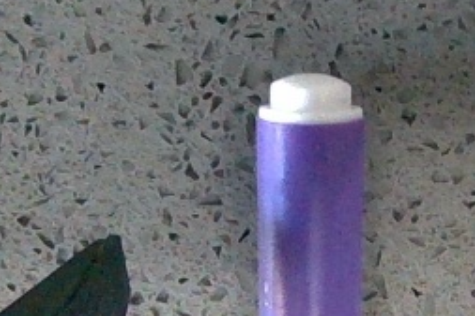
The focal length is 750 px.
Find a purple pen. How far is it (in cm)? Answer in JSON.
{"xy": [310, 158], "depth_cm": 10.5}
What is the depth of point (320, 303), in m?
0.106
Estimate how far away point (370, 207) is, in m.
0.116
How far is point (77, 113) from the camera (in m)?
0.118
